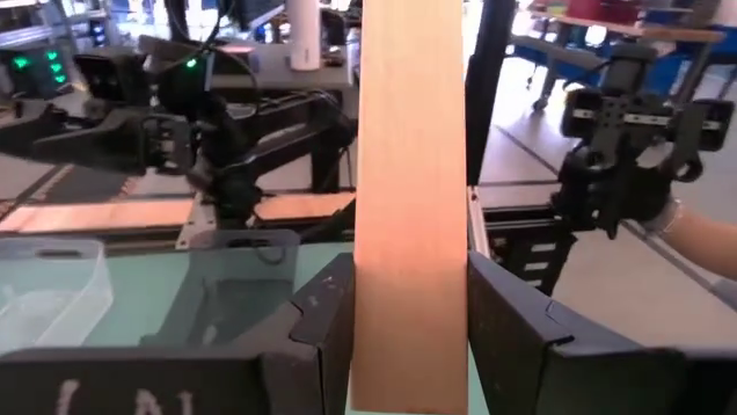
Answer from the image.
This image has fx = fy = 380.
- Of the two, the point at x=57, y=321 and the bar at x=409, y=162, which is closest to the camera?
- the bar at x=409, y=162
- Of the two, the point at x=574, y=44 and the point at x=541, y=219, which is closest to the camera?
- the point at x=541, y=219
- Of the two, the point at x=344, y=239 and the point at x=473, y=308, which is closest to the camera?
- the point at x=473, y=308
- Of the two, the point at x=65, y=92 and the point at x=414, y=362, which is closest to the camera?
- the point at x=414, y=362
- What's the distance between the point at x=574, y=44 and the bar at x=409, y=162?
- 186.1 in
